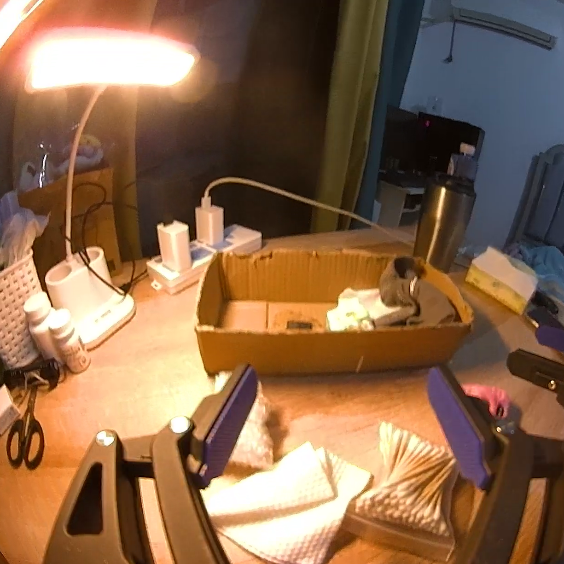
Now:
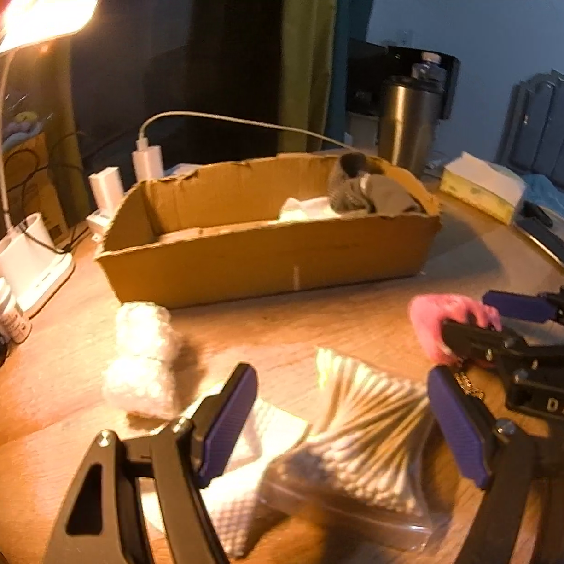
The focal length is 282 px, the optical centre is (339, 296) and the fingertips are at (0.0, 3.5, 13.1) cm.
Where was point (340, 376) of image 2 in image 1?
[399, 442]
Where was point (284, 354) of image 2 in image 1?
[350, 423]
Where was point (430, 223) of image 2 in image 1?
[463, 329]
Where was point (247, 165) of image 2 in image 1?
[316, 256]
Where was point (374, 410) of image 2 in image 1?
[422, 465]
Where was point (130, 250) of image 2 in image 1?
[232, 331]
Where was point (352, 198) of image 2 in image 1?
[401, 297]
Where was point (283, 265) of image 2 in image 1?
[351, 354]
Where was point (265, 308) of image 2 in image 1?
[332, 385]
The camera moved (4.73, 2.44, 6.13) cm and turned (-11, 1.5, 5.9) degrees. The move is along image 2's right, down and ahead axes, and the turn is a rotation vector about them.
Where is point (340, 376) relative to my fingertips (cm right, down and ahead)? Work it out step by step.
Same point in image 1: (399, 442)
Lens distortion: too large to triangulate
Depth ≈ 14.0 cm
Right of the camera = (x − centre x) × depth ÷ focal length = (340 − 339) × 14.0 ÷ 282 = 0.0 cm
Down from the camera = (y − centre y) × depth ÷ focal length = (376 − 296) × 14.0 ÷ 282 = 4.0 cm
From the fingertips = (right, down, depth) − fingertips = (0.0, 4.0, 14.0) − (0.0, 3.5, 13.1) = (0.0, 0.5, 0.9) cm
Would the fingertips close on that exact spot? maybe
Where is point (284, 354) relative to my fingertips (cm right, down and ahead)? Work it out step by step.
Same point in image 1: (350, 423)
Lens distortion: small
Without the rotation = (350, 423) rotated by (11, -1.5, -5.9) degrees = (352, 361)
Disparity in x = 352 − 284 = 68 px
Pixels from centre = 352 − 339 = 13 px
Depth = (focal length × move right − pixels from centre × move ahead) ÷ disparity = (282 × 4.73 − 13 × 6.13) ÷ 68 = (1333.86 − 79.69) ÷ 68 = 1254.17 ÷ 68 = 18.4 cm
Right of the camera = (x − centre x) × depth ÷ focal length = (284 − 339) × 18.4 ÷ 282 = -3.6 cm
Down from the camera = (y − centre y) × depth ÷ focal length = (354 − 296) × 18.4 ÷ 282 = 3.8 cm
From the fingertips = (right, down, depth) − fingertips = (-3.6, 3.8, 18.4) − (0.0, 3.5, 13.1) = (-3.6, 0.3, 5.3) cm
Would the fingertips close on that exact spot? no
